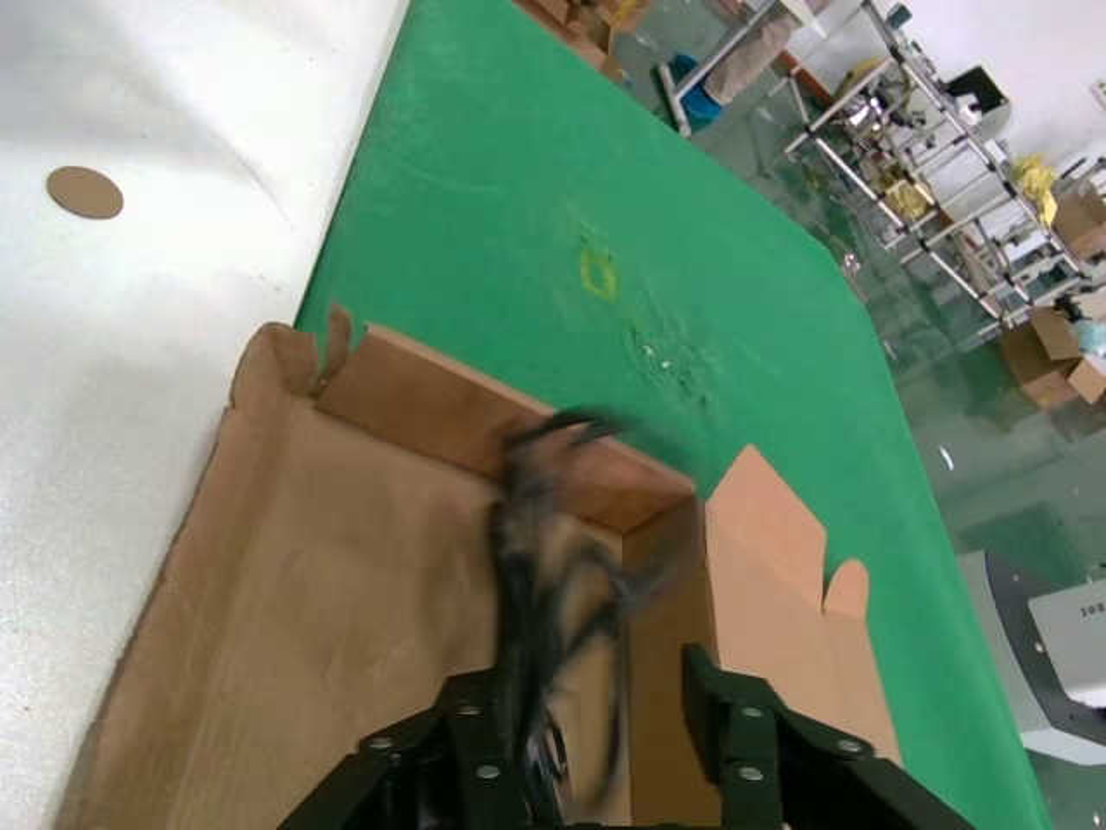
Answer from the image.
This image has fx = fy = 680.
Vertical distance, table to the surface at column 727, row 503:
5.2 cm
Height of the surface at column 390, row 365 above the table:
5.0 cm
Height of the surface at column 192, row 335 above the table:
0.0 cm
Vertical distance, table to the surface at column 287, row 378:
2.4 cm
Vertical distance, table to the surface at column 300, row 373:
2.6 cm
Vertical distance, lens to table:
24.7 cm
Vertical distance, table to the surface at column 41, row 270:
0.0 cm
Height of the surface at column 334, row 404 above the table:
1.8 cm
